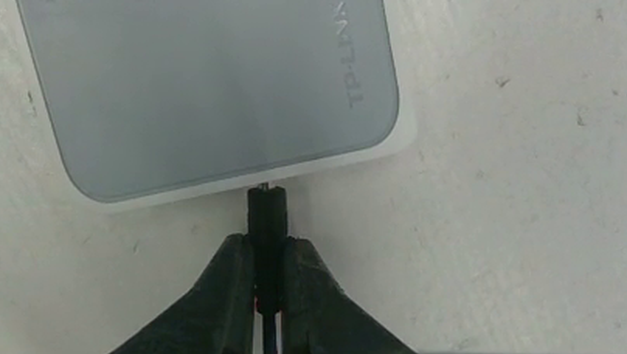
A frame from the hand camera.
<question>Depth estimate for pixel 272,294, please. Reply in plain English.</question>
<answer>Pixel 272,294 has a depth from the camera of 13.3 centimetres.</answer>
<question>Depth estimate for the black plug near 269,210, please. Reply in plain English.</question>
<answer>The black plug near 269,210 has a depth from the camera of 13.9 centimetres.</answer>
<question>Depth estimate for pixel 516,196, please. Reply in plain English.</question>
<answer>Pixel 516,196 has a depth from the camera of 15.6 centimetres.</answer>
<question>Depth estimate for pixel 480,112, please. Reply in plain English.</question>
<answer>Pixel 480,112 has a depth from the camera of 15.1 centimetres.</answer>
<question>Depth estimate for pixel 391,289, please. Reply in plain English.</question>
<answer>Pixel 391,289 has a depth from the camera of 15.9 centimetres.</answer>
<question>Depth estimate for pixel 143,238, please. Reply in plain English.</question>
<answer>Pixel 143,238 has a depth from the camera of 15.2 centimetres.</answer>
